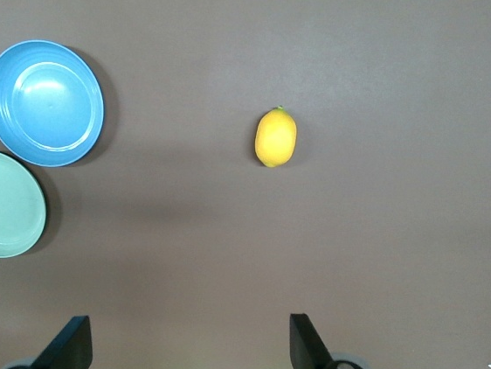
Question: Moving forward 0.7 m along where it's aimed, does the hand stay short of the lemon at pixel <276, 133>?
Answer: nope

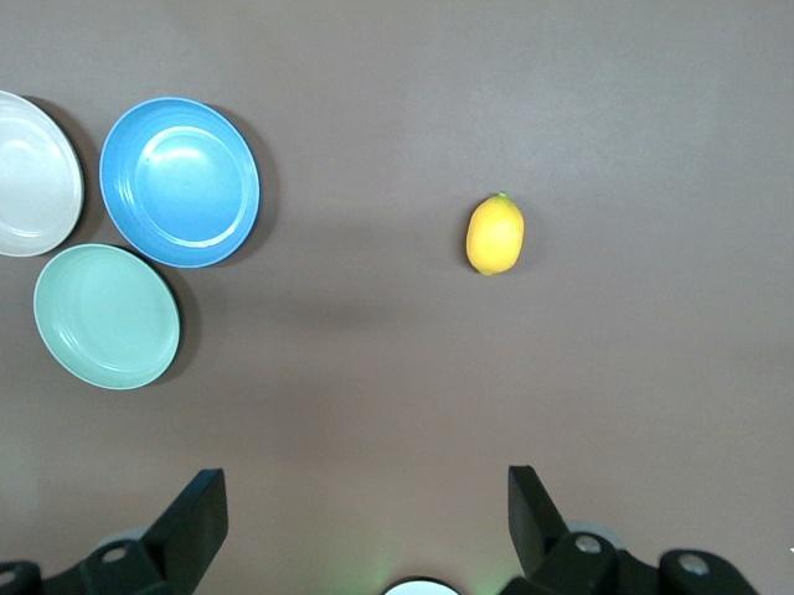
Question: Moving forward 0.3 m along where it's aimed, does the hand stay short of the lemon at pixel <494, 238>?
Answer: yep

